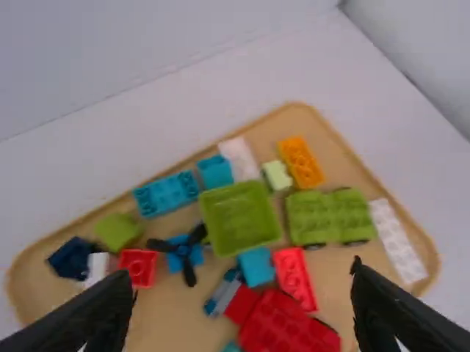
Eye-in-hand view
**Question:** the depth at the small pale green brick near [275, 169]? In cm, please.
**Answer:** around 31.2 centimetres

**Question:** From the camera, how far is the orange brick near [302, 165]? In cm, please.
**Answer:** around 33.2 centimetres

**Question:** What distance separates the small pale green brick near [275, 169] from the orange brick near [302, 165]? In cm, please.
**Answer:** around 4.1 centimetres

